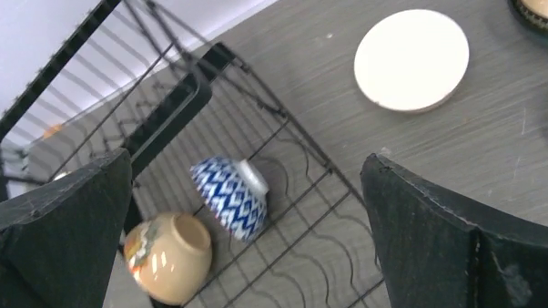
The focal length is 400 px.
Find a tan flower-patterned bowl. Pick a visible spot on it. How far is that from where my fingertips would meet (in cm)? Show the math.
Where the fingertips would meet: at (245, 162), depth ≈ 14.9 cm
Tan flower-patterned bowl: at (168, 252), depth ≈ 45.6 cm
Forward = object depth - fingertip depth = 45.6 - 14.9 = 30.7 cm
Right of the fingertips ≈ -9.5 cm
Down from the fingertips ≈ 14.2 cm
Distance = √(forward² + right² + down²) = √(30.7² + (-9.5)² + 14.2²) = 35.1 cm
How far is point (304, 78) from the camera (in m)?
0.559
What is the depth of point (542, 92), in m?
0.401
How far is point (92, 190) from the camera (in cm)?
11.2
